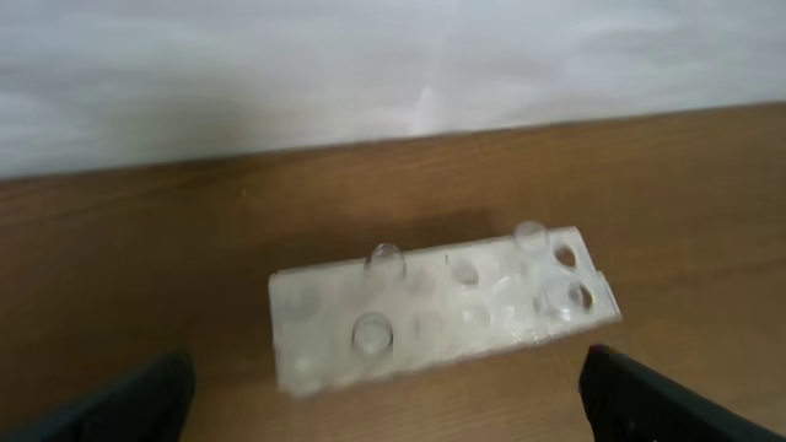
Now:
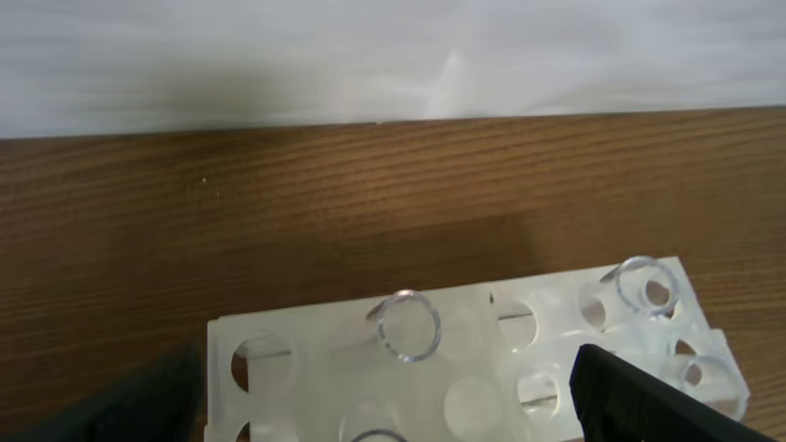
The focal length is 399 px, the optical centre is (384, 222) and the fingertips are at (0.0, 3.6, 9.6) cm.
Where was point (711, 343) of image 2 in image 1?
[598, 284]
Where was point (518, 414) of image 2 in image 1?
[463, 329]
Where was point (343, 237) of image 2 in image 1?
[349, 230]
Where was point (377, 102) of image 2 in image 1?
[371, 126]
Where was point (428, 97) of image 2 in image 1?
[410, 120]
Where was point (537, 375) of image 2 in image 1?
[477, 307]
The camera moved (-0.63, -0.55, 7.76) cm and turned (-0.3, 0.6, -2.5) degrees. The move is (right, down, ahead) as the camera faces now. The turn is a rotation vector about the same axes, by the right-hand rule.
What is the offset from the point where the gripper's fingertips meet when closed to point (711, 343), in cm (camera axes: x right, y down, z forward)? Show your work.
Same point in image 1: (598, 284)
Lens distortion: small
Without the rotation = (598, 284) rotated by (0.3, -0.6, 2.5) degrees = (590, 291)
Shift in x = 590 - 711 = -121 px
Pixels from centre = 590 - 384 = 206 px
Depth = (focal length * move right - pixels from centre * move ahead) / shift = (399 * (-0.63) - 206 * 7.76) / (-121) = (-251.37 - 1598.56) / (-121) = -1849.93 / (-121) = 15.3 cm
Right of the camera ≈ 12.7 cm
Down from the camera ≈ 4.7 cm
Offset = (right, down, depth) - fingertips = (12.7, 4.7, 15.3) - (0.0, 3.6, 9.6) = (12.7, 1.1, 5.7) cm
Would closing now pinch that exact spot? no
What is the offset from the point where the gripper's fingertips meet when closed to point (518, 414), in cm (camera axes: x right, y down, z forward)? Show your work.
Same point in image 1: (463, 329)
Lens distortion: small
Without the rotation = (463, 329) rotated by (0.3, -0.6, 2.5) degrees = (454, 330)
Shift in y = 330 - 414 = -84 px
Pixels from centre = 330 - 222 = 108 px
Depth = (focal length * move down - pixels from centre * move ahead) / shift = (399 * (-0.55) - 108 * 7.76) / (-84) = (-219.45 - 838.08) / (-84) = -1057.53 / (-84) = 12.6 cm
Right of the camera = (x - centre x) * depth / focal length = (518 - 384) * 12.6 / 399 = 4.2 cm
Down from the camera = (y - centre y) * depth / focal length = (414 - 222) * 12.6 / 399 = 6.1 cm
Offset = (right, down, depth) - fingertips = (4.2, 6.1, 12.6) - (0.0, 3.6, 9.6) = (4.2, 2.5, 3.0) cm
Would closing now pinch that exact spot? no
